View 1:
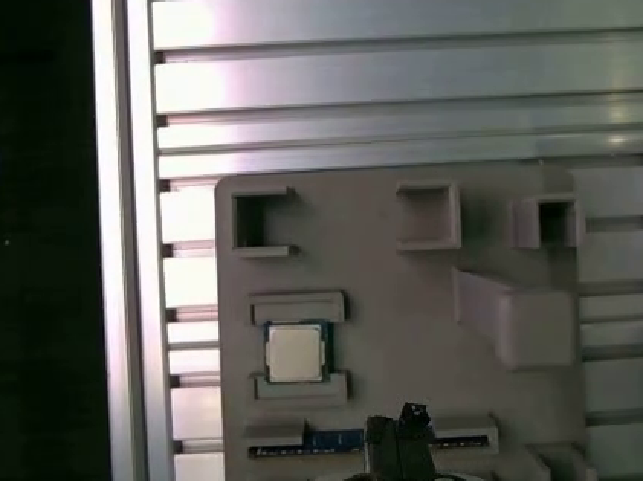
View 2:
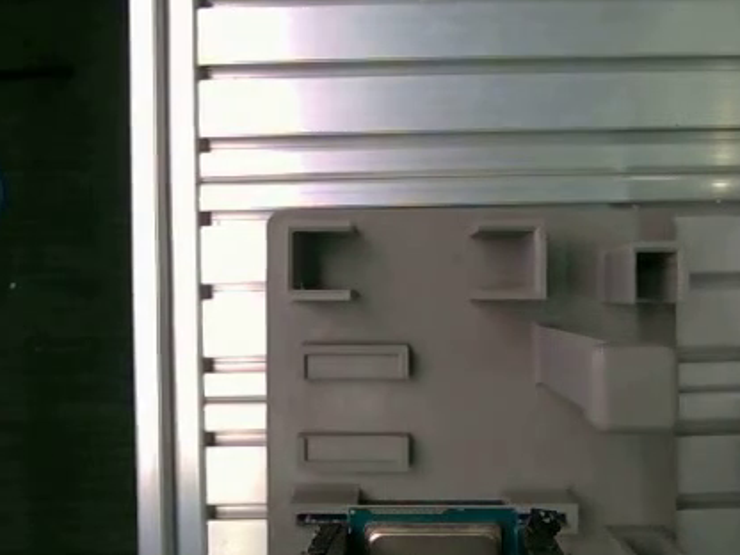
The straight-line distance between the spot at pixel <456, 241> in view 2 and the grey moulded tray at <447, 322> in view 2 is 4.4 centimeters.
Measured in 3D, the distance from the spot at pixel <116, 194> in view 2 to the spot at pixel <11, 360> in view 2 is 34.7 centimeters.
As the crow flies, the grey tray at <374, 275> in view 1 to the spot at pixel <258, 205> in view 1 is 8.2 centimeters.
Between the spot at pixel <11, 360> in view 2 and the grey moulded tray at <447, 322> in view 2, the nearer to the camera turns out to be the grey moulded tray at <447, 322> in view 2.
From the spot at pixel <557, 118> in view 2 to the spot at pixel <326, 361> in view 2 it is 18.2 centimeters.
